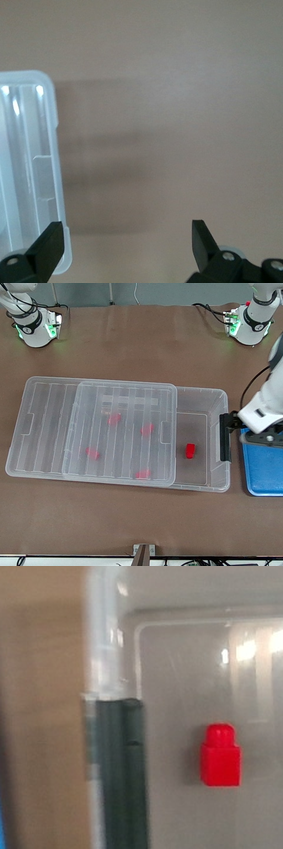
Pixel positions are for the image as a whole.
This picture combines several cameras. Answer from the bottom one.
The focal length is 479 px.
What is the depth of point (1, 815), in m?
0.48
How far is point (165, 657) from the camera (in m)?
0.47
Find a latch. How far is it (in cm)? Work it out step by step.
Position in the image: (124, 828)
Edges: (102, 834), (148, 832)
Size in the image = sqrt((148 - 102)^2 + (834 - 832)^2) = 46 px
True size: about 3.0 cm
Distance = focal length * true size / size in the image = 479 * 3.0 / 46 = 31.2 cm
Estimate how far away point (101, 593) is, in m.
0.30
